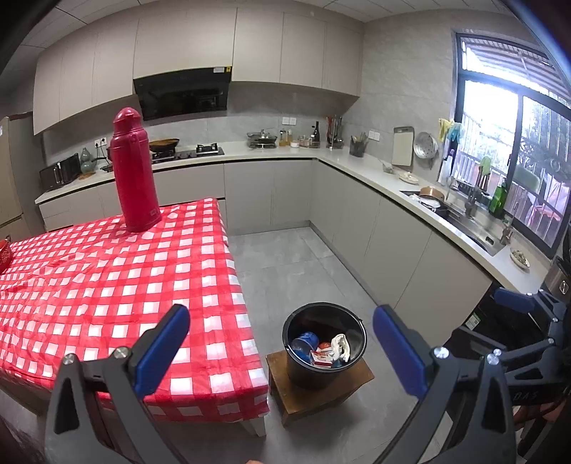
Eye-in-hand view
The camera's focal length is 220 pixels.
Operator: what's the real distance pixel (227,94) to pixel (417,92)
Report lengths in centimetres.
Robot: Around 173.4 centimetres.
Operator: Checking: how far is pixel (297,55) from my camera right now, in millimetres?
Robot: Approximately 1468 millimetres.
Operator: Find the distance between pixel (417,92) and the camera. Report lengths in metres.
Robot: 1.181 metres, roughly.
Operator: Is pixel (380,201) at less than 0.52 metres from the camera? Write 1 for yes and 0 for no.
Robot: 0
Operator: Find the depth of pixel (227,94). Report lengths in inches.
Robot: The depth is 68.2 inches.
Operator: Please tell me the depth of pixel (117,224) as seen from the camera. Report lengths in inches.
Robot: Looks like 24.3 inches.
